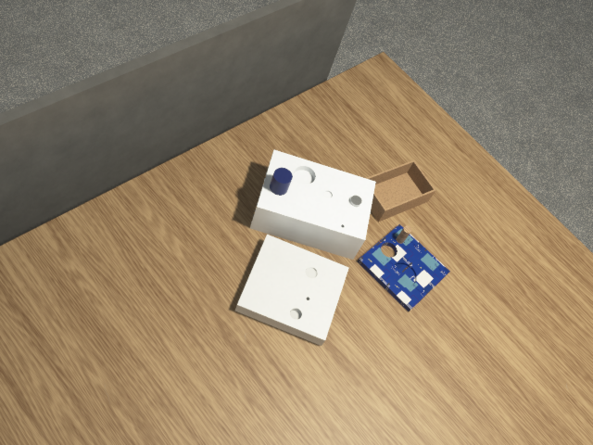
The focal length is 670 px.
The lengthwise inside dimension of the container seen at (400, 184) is 110 mm.
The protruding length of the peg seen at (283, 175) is 34 mm.
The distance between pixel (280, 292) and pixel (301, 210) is 137 mm.
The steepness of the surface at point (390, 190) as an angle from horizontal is 0°.
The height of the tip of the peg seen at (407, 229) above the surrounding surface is 37 mm.
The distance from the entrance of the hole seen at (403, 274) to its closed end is 4 mm.
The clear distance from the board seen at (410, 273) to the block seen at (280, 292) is 34 mm.
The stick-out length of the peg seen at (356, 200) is 6 mm.
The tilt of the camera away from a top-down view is 34°.
